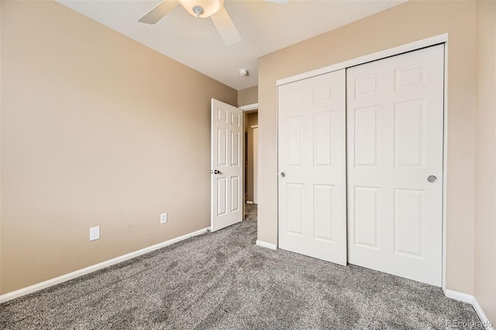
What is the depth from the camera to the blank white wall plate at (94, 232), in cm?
186.7
